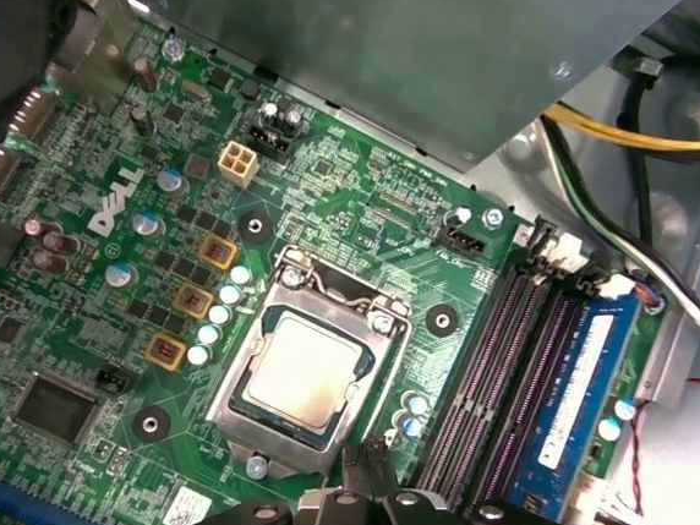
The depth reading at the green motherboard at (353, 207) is 7.0 inches.
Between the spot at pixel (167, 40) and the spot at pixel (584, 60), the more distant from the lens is the spot at pixel (167, 40).
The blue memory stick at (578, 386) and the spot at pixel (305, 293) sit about 3.8 inches from each other.
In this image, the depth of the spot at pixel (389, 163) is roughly 7.2 inches.
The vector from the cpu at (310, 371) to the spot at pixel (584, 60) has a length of 4.7 inches.
